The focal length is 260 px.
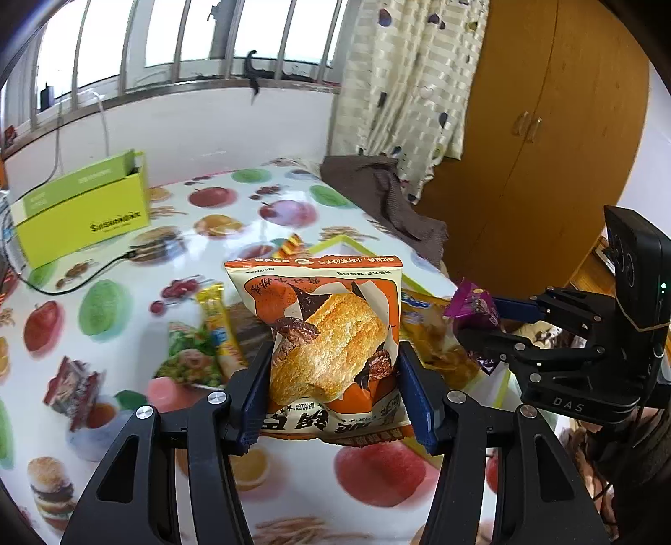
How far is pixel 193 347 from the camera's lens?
188mm

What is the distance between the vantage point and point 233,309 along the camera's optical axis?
0.881ft

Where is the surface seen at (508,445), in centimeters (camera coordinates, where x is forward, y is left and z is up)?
(5.7, -5.7, -5.3)

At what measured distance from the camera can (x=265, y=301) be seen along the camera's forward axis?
97 mm

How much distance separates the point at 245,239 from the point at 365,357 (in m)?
0.314

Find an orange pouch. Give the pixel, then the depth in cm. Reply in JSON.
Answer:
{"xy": [331, 335], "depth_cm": 9.1}

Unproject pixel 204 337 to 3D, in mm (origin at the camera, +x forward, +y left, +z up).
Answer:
(208, 116, -50)

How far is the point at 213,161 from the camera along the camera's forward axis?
0.594 m

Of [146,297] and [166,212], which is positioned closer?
[146,297]

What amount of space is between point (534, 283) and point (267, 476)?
1002 mm

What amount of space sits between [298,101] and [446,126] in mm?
547

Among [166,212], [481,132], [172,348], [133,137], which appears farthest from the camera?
[481,132]

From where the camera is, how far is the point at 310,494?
15.2 centimetres

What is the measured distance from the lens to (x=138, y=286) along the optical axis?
0.837ft

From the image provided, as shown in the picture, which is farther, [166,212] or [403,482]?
[166,212]

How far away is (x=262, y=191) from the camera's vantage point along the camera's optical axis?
0.473 meters

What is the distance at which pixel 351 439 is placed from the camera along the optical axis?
9.8 centimetres

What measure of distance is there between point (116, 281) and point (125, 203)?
133 millimetres
